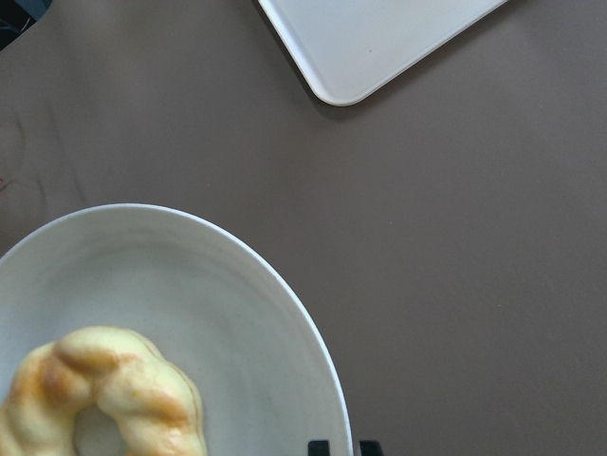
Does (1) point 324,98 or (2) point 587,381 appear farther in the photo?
(1) point 324,98

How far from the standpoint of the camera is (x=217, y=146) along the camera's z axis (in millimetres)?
439

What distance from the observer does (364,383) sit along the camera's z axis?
1.196ft

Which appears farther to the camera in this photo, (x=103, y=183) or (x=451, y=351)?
(x=103, y=183)

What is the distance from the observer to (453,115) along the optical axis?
367mm

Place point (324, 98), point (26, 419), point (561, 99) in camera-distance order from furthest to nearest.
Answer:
point (324, 98), point (561, 99), point (26, 419)

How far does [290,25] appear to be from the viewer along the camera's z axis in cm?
42.7

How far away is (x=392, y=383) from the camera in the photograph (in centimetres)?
35.7

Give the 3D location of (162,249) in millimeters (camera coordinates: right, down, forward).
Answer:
(-64, 10, 196)

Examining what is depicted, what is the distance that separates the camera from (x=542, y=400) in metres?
0.321

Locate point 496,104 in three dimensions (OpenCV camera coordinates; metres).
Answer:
(0.156, -0.099, 0.357)

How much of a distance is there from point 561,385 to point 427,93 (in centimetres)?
25.1

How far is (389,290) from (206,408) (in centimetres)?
21.3

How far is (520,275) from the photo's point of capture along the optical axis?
0.336 meters

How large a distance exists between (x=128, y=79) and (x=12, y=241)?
0.771ft

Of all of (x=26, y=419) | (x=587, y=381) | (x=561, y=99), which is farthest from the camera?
(x=561, y=99)

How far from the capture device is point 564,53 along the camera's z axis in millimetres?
345

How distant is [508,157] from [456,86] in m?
0.074

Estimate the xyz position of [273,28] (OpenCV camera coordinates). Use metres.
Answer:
(-0.031, -0.196, 0.434)

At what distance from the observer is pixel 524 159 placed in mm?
345

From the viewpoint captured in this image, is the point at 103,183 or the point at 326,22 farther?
the point at 103,183

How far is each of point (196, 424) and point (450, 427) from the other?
23.4 cm

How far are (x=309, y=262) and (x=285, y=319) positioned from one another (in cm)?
21.1
